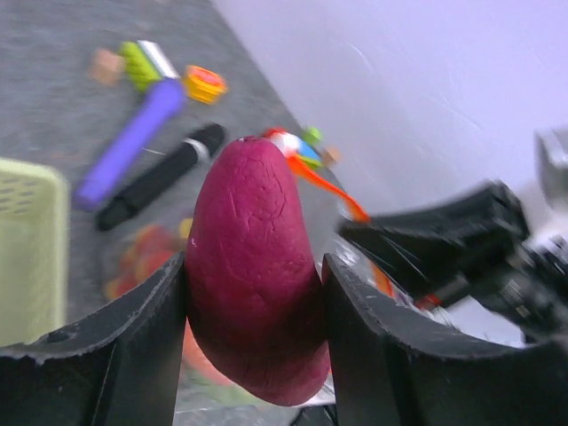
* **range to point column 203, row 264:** 12 cm
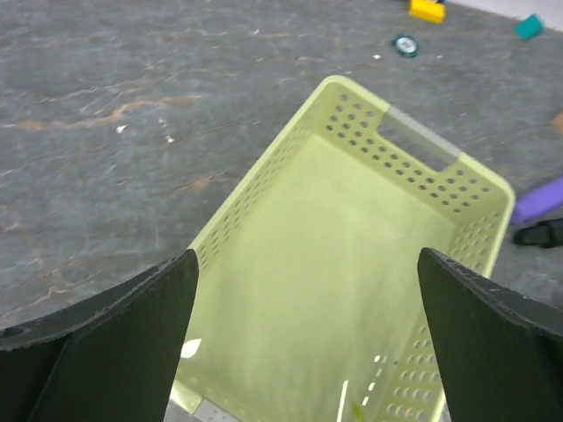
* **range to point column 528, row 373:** 7 cm
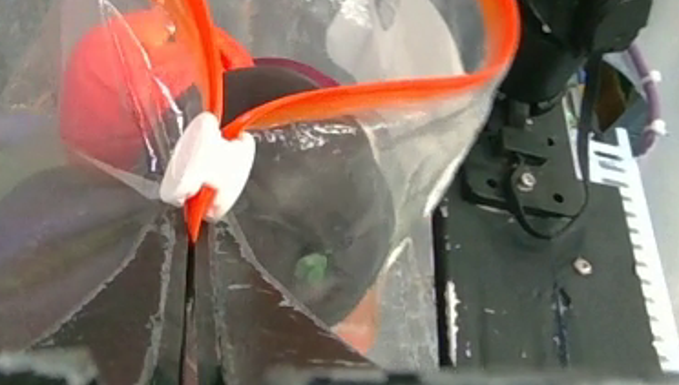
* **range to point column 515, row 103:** 49 cm
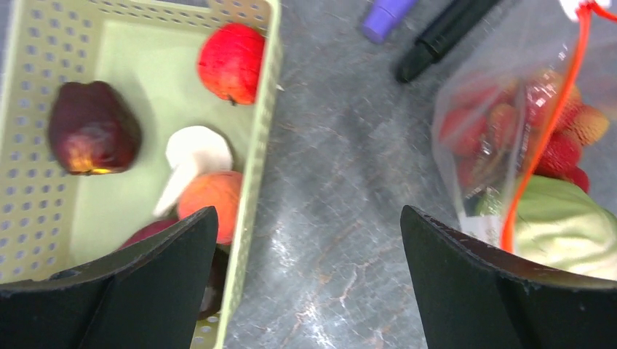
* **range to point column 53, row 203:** 30 cm
